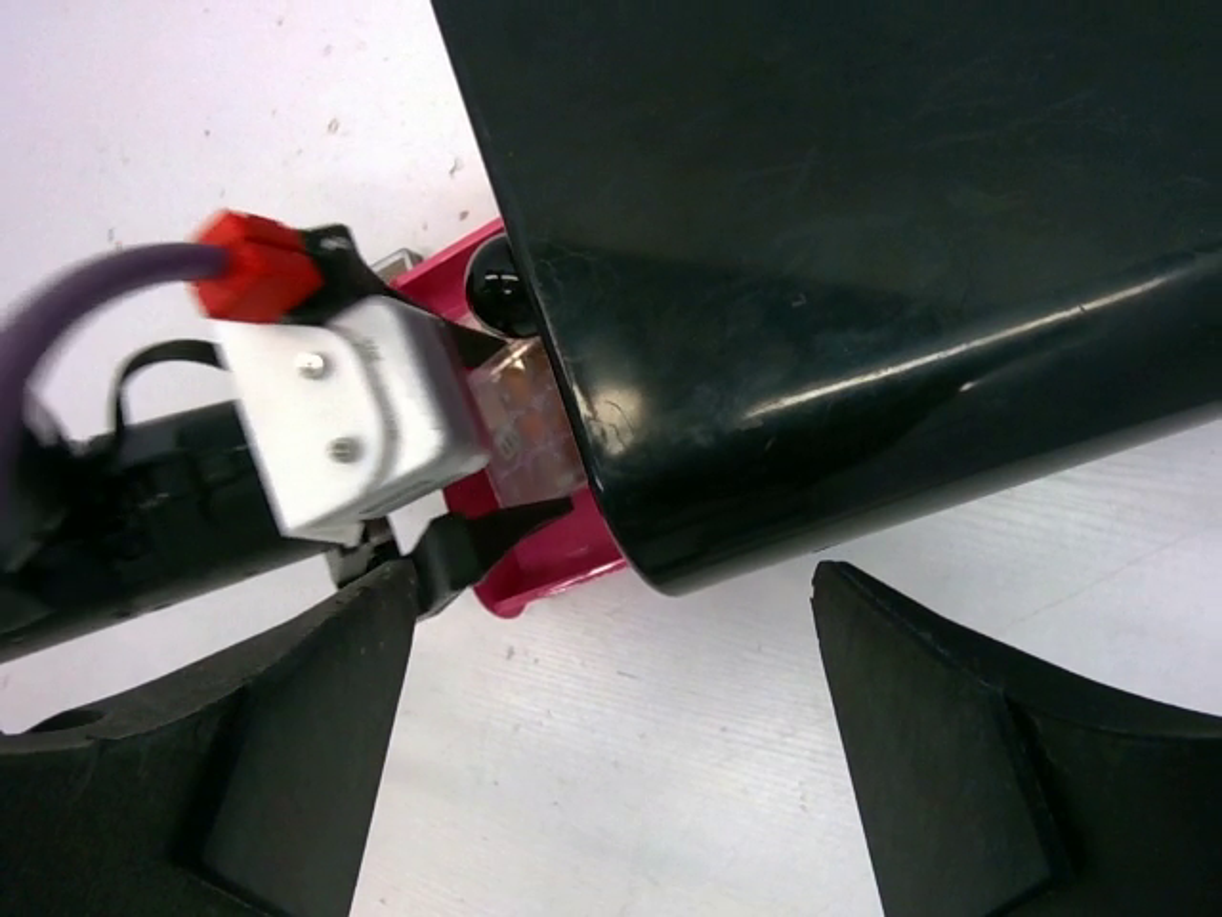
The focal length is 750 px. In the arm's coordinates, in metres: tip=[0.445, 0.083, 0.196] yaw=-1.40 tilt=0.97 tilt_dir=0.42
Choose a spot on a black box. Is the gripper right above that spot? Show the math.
Black box: pixel (860, 247)
Spot straight below the gripper: (657, 571)
Error right in the picture ≈ 0.049 m
Error up in the picture ≈ 0.068 m
Picture right, in the arm's axes = (cos(yaw), sin(yaw)) = (cos(-1.40), sin(-1.40)) = (0.170, -0.985)
Picture up, in the arm's axes = (-sin(yaw), cos(yaw)) = (0.985, 0.170)
Move = error right · picture right + error up · picture up = 0.049 · (0.170, -0.985) + 0.068 · (0.985, 0.170) = (0.075, -0.037) m
Goal = tip + move = (0.445, 0.083) + (0.075, -0.037) = (0.520, 0.046) m
Distance to move = √(0.075² + (-0.037)²) = 0.084 m
Lined up (within 0.02 m)? 0.084 ≥ 0.02, so no
